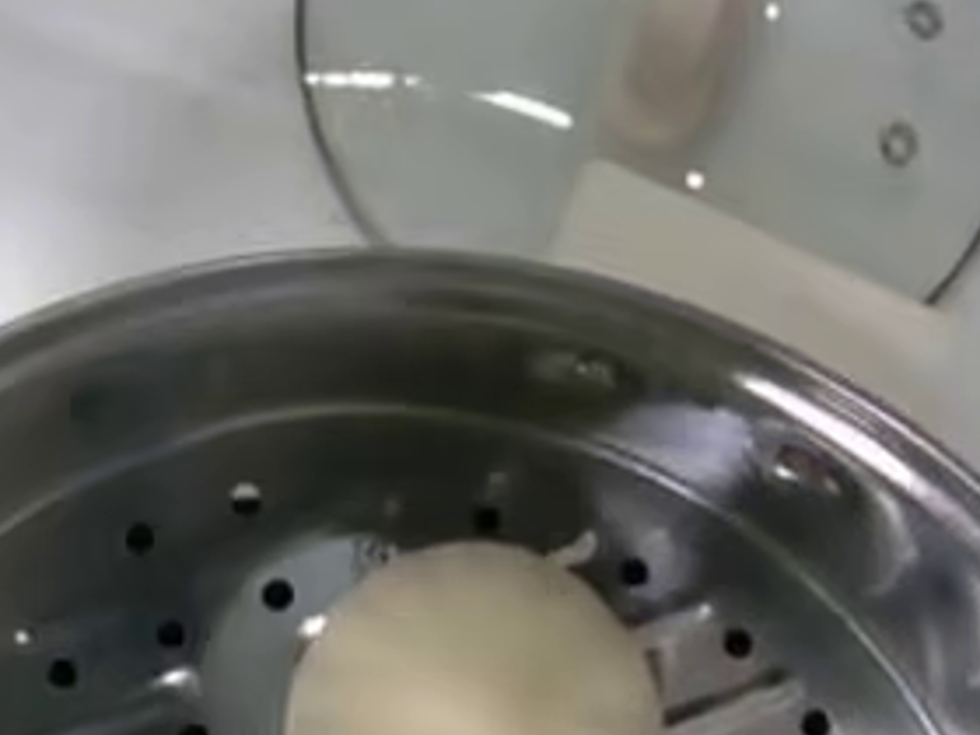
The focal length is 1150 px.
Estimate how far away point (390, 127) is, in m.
0.430
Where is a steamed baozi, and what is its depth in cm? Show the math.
Position in the image: (470, 733)
Edges: (285, 726), (663, 726)
Span in the image = 663 - 285 = 378 px
True span ≈ 7.2 cm
Distance from the camera = focal length * true span / span in the image = 1150 * 7.2 / 378 = 21.9 cm
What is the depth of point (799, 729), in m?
0.250
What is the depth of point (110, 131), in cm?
43.0
